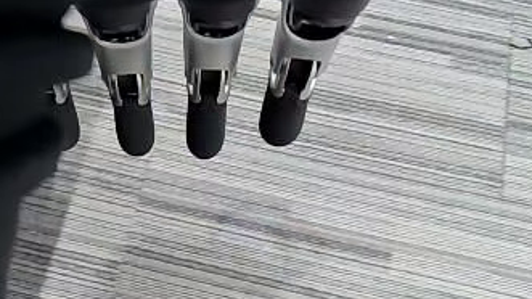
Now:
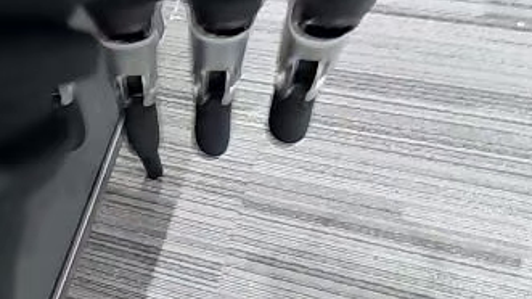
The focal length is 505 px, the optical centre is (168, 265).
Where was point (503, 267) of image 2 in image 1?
[376, 260]
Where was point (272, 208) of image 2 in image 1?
[168, 204]
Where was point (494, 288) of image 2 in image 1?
[369, 280]
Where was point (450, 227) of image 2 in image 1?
[331, 224]
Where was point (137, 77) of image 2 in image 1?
on the gripper
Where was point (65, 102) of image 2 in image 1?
on the gripper
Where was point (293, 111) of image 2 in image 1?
on the gripper
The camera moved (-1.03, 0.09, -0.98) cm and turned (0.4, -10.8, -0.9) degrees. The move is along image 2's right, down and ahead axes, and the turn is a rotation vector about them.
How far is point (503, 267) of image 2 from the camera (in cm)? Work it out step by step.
In image 1: (376, 260)
Lens distortion: small
Corrected for the turn = (376, 260) rotated by (-0.4, 10.8, 0.9) degrees = (498, 268)
Parallax in x = 498 - 503 = -5 px, too small to triangulate
Depth ≈ 58.4 cm
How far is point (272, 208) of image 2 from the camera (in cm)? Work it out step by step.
In image 1: (168, 204)
Lens distortion: small
Corrected for the turn = (168, 204) rotated by (-0.4, 10.8, 0.9) degrees = (265, 207)
Parallax in x = 265 - 272 = -7 px, too small to triangulate
Depth ≈ 65.4 cm
